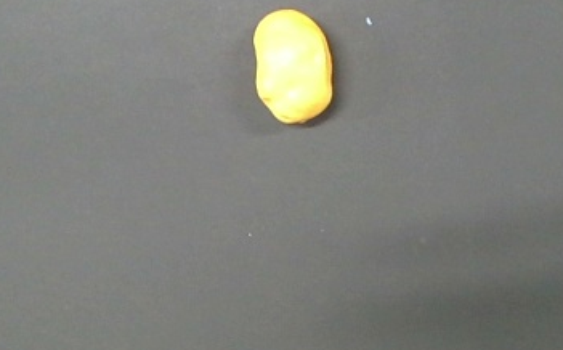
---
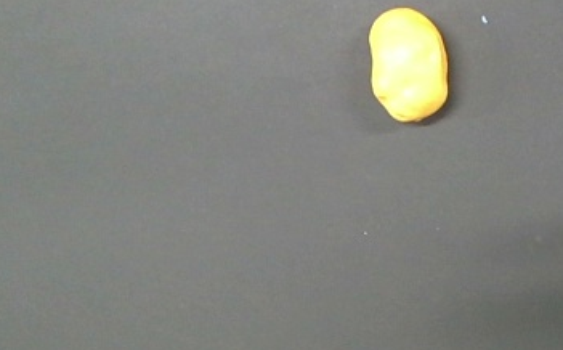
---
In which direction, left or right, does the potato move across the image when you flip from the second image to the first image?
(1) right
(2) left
(2) left
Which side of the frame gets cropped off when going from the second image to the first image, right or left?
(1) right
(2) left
(2) left
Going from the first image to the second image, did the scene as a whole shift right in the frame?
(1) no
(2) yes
(2) yes
